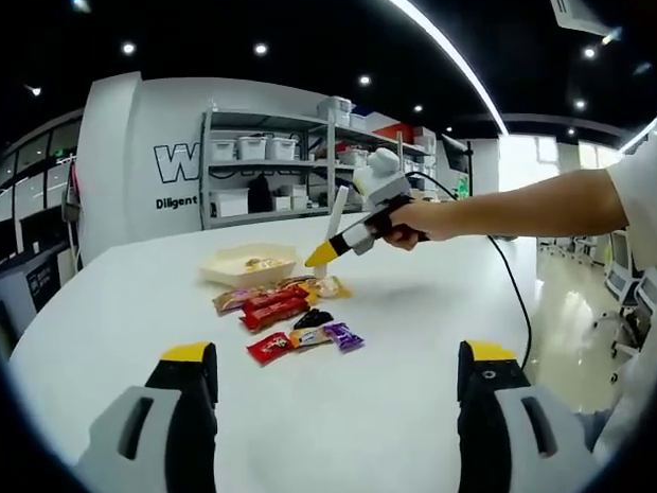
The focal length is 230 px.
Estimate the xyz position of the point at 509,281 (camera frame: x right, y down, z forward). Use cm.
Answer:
(35.6, 7.0, 33.3)

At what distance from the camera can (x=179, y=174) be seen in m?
2.106

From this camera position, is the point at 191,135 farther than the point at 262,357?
Yes

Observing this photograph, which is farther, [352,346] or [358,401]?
[352,346]

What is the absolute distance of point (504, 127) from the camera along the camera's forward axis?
3.113 metres

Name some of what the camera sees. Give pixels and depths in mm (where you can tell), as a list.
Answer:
- round white table (122, 321)
- container (232, 273)
- packets (276, 309): 268 mm
- cable (520, 301)

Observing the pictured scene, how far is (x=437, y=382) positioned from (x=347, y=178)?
3337 millimetres

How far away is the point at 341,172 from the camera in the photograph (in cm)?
312.3

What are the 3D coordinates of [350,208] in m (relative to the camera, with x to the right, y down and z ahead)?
(0.283, -0.500, 2.899)

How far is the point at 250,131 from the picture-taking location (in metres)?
2.454

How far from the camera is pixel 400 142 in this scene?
3.201 metres

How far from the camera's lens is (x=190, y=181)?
2.209m

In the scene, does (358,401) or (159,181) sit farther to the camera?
(159,181)

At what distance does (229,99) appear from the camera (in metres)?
2.252

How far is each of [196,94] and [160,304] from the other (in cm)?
297.1

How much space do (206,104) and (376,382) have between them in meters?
3.138

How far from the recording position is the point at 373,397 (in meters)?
0.149

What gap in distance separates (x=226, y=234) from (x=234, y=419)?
85.8 centimetres
